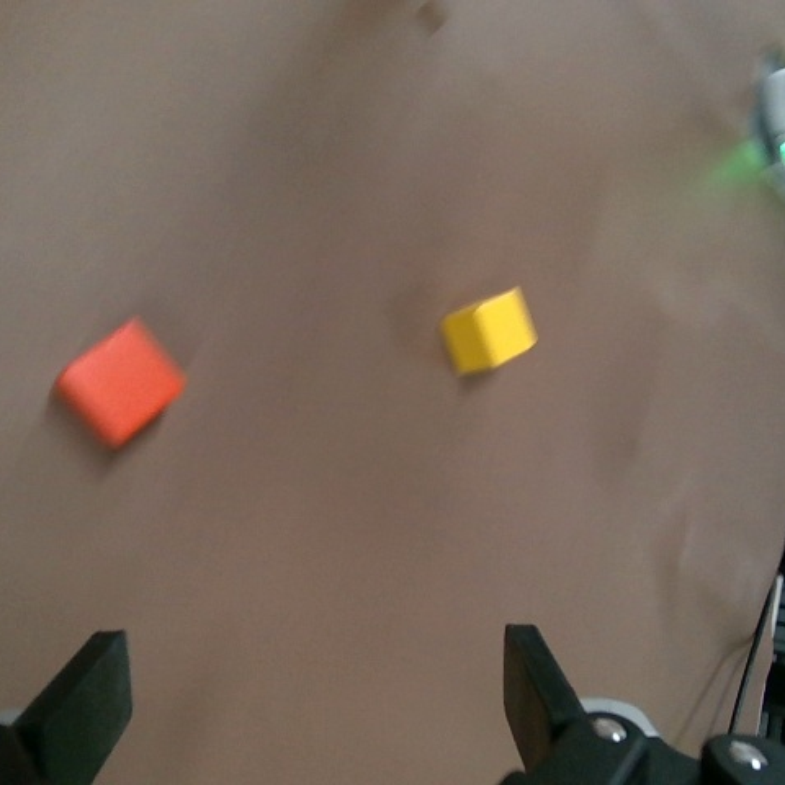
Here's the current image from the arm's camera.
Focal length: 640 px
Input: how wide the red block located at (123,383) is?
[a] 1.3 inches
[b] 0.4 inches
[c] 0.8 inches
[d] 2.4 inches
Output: [d] 2.4 inches
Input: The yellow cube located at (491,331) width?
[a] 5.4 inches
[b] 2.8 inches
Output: [b] 2.8 inches
